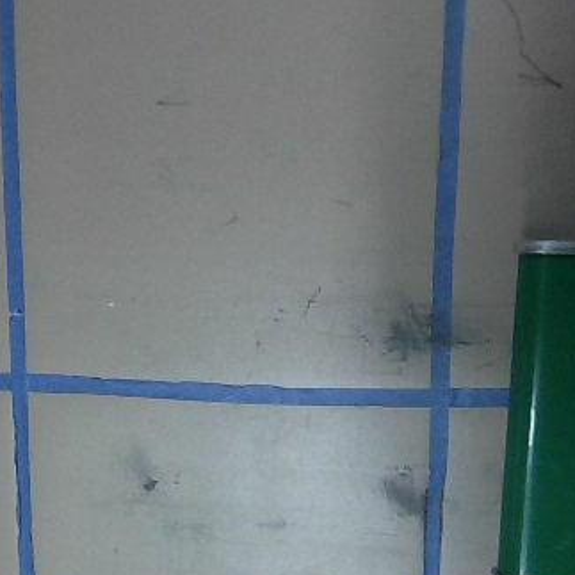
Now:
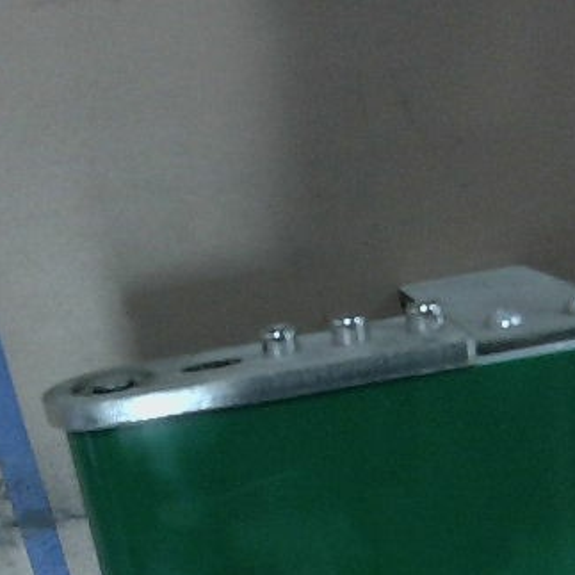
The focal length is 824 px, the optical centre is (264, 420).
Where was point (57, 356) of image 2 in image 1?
[480, 254]
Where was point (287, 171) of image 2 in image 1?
out of view
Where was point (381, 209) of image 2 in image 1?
out of view
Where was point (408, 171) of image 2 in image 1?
out of view
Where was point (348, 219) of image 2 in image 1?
out of view
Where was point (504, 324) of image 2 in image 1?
out of view
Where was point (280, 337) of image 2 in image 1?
out of view
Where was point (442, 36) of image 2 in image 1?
out of view
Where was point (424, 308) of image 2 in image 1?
out of view
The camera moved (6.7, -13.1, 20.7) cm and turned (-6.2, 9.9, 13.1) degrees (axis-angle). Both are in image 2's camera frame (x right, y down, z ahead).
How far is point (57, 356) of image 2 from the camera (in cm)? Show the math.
In image 1: (480, 254)
Lens distortion: small
Without the rotation = (480, 254) rotated by (6.2, -9.9, -13.1) degrees = (285, 136)
Disparity in x = 285 − 57 = 228 px
Pixels from centre = 285 − 264 = 21 px
Depth = (focal length × move right − pixels from centre × move ahead) ÷ disparity = (824 × 6.7 − 21 × 20.7) ÷ 228 = (5520.8 − 434.7) ÷ 228 = 5086.1 ÷ 228 = 22.3 cm
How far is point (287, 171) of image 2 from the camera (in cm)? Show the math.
In image 1: out of view, so can't triangulate
Depth ≈ 21.2 cm
